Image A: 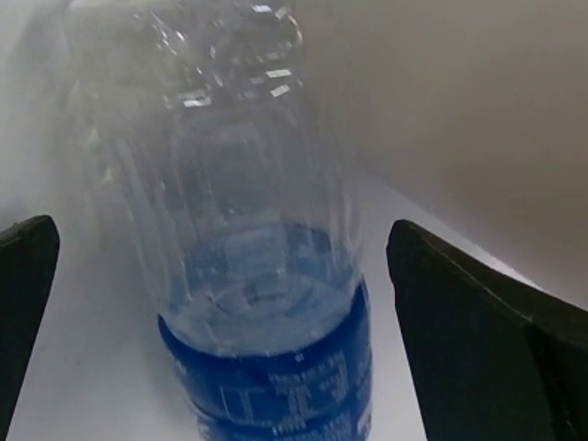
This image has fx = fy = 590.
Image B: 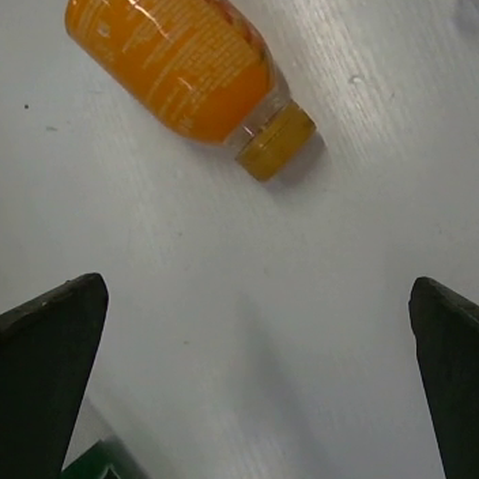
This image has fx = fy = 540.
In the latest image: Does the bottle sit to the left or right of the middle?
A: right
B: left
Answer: B: left
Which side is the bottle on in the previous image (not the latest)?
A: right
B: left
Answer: B: left
